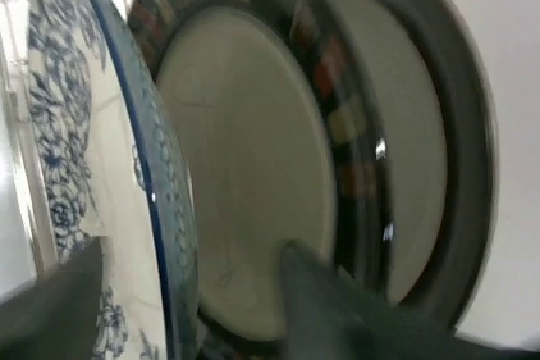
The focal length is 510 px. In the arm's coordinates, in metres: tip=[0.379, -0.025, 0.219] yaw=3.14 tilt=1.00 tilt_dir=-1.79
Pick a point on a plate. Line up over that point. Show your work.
Plate: at (250, 59)
Spot straight below the gripper: (191, 247)
Error right in the picture ≈ 0.042 m
Error up in the picture ≈ 0.077 m
Picture right, in the arm's axes = (cos(yaw), sin(yaw)) = (cos(3.14), sin(3.14)) = (-1.000, 0.002)
Picture up, in the arm's axes = (-sin(yaw), cos(yaw)) = (-0.002, -1.000)
Move = error right · picture right + error up · picture up = 0.042 · (-1.000, 0.002) + 0.077 · (-0.002, -1.000) = (-0.042, -0.077) m
New position = tip + move = (0.379, -0.025) + (-0.042, -0.077) = (0.337, -0.102) m
Distance to move = √((-0.042)² + (-0.077)²) = 0.088 m
Lined up before moving (within 0.02 m)? 0.088 ≥ 0.02, so no
